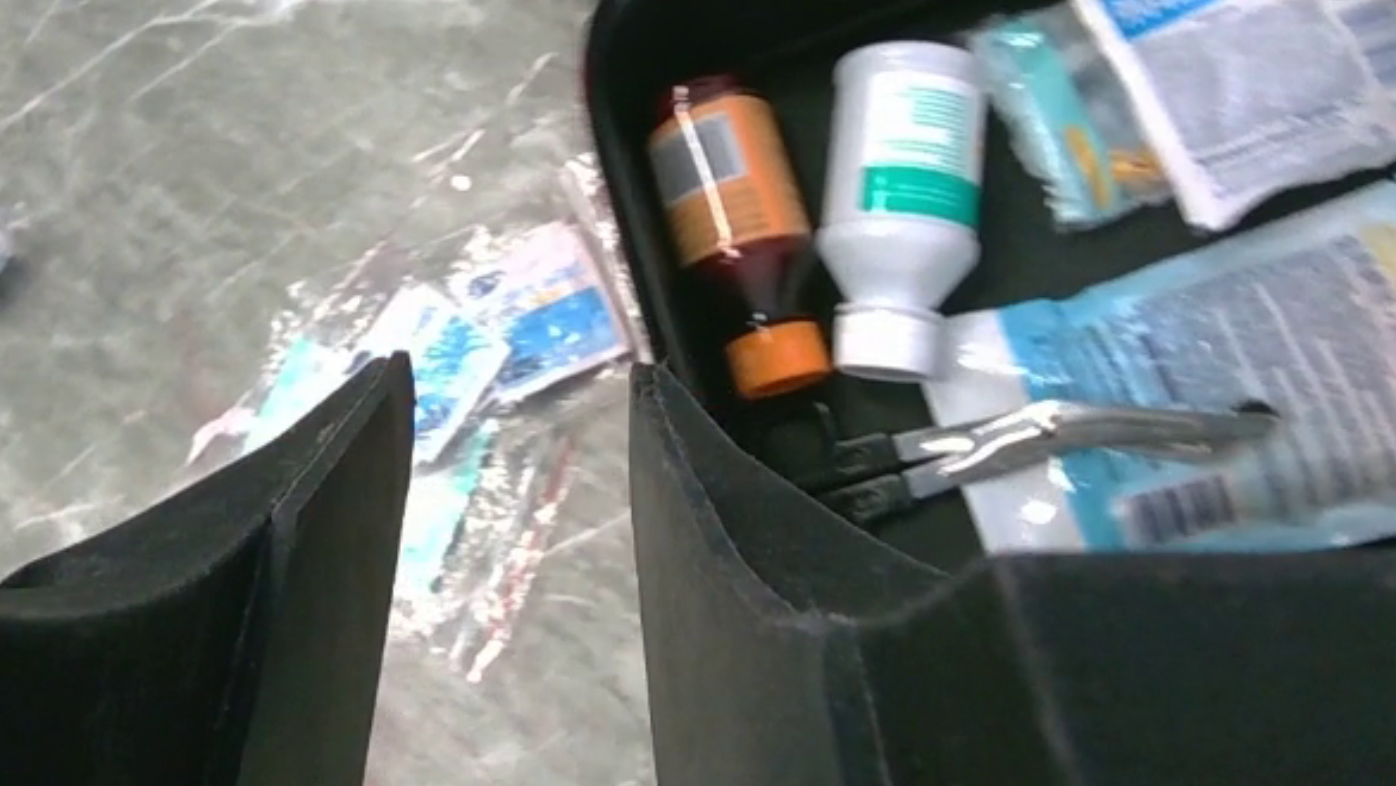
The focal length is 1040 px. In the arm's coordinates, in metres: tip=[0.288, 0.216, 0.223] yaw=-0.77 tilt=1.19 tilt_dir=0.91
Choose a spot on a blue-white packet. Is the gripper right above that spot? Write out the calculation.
Blue-white packet: pixel (1354, 315)
Going straight down, the gripper lands at: (717, 490)
Offset right in the image: about 0.183 m
Offset up in the image: about 0.041 m
Image right, in the arm's axes = (cos(yaw), sin(yaw)) = (cos(-0.77), sin(-0.77)) = (0.718, -0.696)
Image up, in the arm's axes = (-sin(yaw), cos(yaw)) = (0.696, 0.718)
Move = offset right * image right + offset up * image up = 0.183 * (0.718, -0.696) + 0.041 * (0.696, 0.718) = (0.160, -0.098) m
Target = tip + move = (0.288, 0.216) + (0.160, -0.098) = (0.448, 0.118) m
Distance to move = sqrt(0.160^2 + (-0.098)^2) = 0.188 m
Lined up (within 0.02 m)? 0.188 >= 0.02, so no
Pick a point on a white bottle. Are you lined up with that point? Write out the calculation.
White bottle: pixel (896, 239)
Going straight down, the gripper lands at: (717, 490)
Offset right in the image: about 0.062 m
Offset up in the image: about 0.067 m
Image right, in the arm's axes = (cos(yaw), sin(yaw)) = (cos(-0.77), sin(-0.77)) = (0.718, -0.696)
Image up, in the arm's axes = (-sin(yaw), cos(yaw)) = (0.696, 0.718)
Move = offset right * image right + offset up * image up = 0.062 * (0.718, -0.696) + 0.067 * (0.696, 0.718) = (0.091, 0.005) m
Target = tip + move = (0.288, 0.216) + (0.091, 0.005) = (0.379, 0.221) m
Distance to move = sqrt(0.091^2 + 0.005^2) = 0.091 m
Lined up (within 0.02 m)? 0.091 >= 0.02, so no
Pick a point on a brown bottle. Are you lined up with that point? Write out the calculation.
Brown bottle: pixel (715, 144)
Going straight down, the gripper lands at: (717, 490)
Offset right in the image: about 0.011 m
Offset up in the image: about 0.102 m
Image right, in the arm's axes = (cos(yaw), sin(yaw)) = (cos(-0.77), sin(-0.77)) = (0.718, -0.696)
Image up, in the arm's axes = (-sin(yaw), cos(yaw)) = (0.696, 0.718)
Move = offset right * image right + offset up * image up = 0.011 * (0.718, -0.696) + 0.102 * (0.696, 0.718) = (0.079, 0.066) m
Target = tip + move = (0.288, 0.216) + (0.079, 0.066) = (0.367, 0.282) m
Distance to move = sqrt(0.079^2 + 0.066^2) = 0.103 m
Lined up (within 0.02 m)? 0.103 >= 0.02, so no
